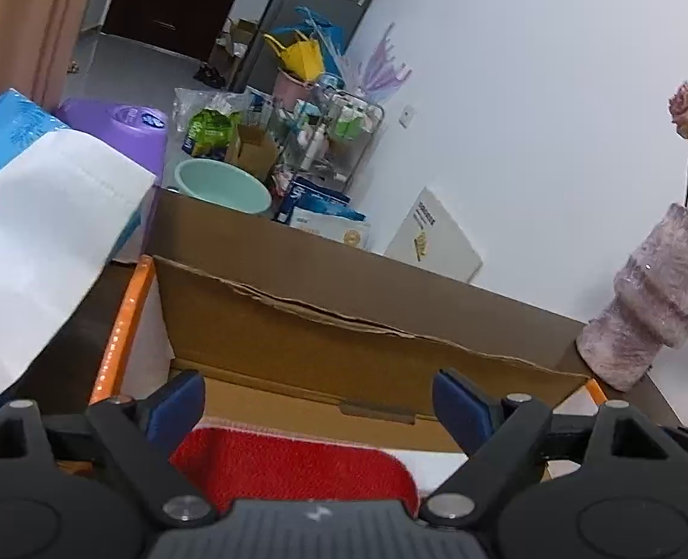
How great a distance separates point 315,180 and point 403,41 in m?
0.787

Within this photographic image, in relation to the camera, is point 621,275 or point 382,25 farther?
point 382,25

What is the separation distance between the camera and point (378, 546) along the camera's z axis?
0.053m

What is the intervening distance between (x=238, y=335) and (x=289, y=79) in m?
2.358

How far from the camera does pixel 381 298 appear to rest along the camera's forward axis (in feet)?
1.353

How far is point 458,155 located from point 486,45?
0.411 meters

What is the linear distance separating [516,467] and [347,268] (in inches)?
14.08

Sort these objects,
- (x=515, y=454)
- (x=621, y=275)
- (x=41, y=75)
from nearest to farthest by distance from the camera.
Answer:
(x=515, y=454) → (x=41, y=75) → (x=621, y=275)

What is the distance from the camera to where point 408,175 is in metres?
1.582

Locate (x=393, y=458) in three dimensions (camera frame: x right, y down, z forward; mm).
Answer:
(26, 94, 223)

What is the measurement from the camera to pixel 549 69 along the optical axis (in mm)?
1040

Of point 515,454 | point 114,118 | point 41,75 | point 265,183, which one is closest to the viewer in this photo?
point 515,454

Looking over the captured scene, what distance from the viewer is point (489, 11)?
1.315 metres

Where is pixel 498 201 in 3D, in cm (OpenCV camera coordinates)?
(41.2, -20.3, 113.9)

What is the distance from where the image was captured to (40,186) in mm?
153

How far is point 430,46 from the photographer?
1.644m

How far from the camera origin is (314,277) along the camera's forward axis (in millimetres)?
387

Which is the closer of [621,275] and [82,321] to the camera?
[82,321]

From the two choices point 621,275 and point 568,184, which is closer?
point 621,275

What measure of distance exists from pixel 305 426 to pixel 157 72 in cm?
363.7

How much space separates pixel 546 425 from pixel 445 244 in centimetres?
122.4

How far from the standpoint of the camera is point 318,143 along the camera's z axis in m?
1.893

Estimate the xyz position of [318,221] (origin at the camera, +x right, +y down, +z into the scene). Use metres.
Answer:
(-0.093, -0.211, 1.628)
